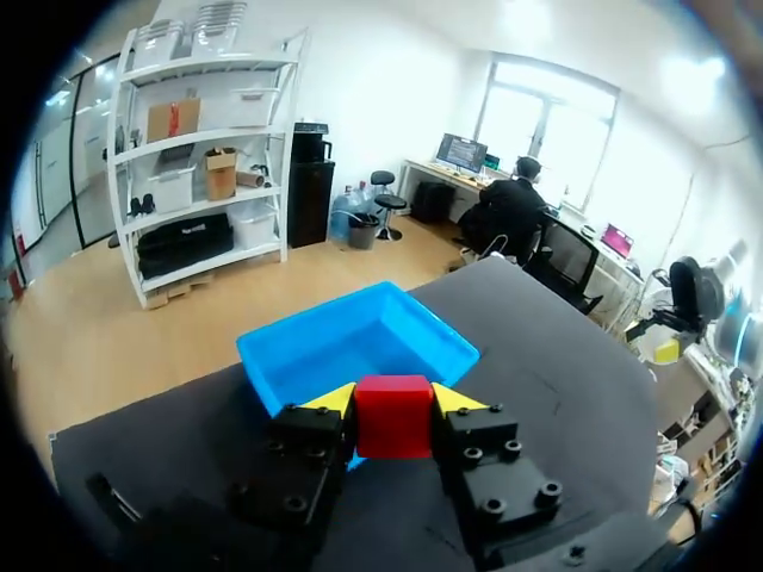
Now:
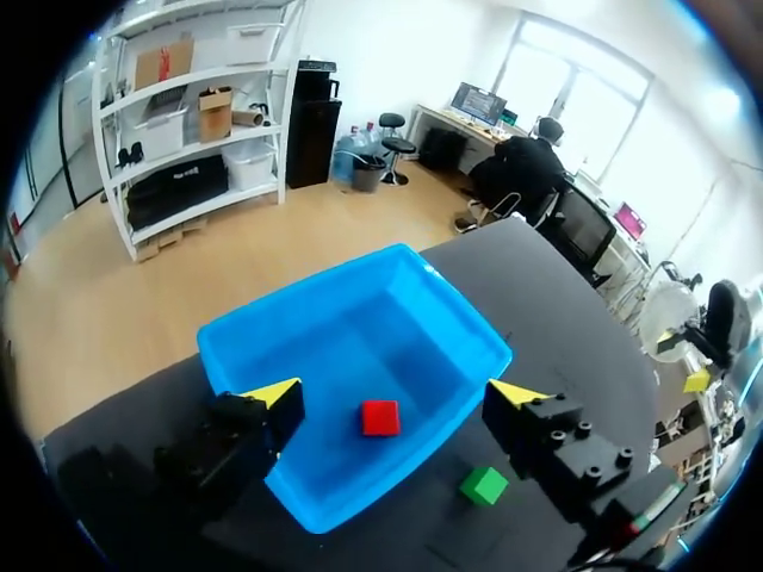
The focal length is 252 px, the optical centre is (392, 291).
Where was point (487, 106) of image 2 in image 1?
[469, 154]
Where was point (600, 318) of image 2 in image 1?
[582, 332]
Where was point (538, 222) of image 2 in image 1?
[527, 260]
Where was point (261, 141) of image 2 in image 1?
[263, 201]
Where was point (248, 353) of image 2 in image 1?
[272, 363]
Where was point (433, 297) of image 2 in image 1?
[414, 319]
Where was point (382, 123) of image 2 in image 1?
[373, 181]
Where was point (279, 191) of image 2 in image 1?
[281, 250]
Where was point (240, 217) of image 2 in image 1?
[244, 274]
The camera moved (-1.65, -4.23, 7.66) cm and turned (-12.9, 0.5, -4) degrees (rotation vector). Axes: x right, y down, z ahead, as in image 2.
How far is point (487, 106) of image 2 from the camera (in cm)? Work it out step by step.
Same point in image 1: (469, 154)
Lens distortion: too large to triangulate
Depth: about 191.1 cm
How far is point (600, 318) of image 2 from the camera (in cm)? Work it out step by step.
Same point in image 1: (582, 332)
Lens distortion: too large to triangulate
Depth: about 44.0 cm
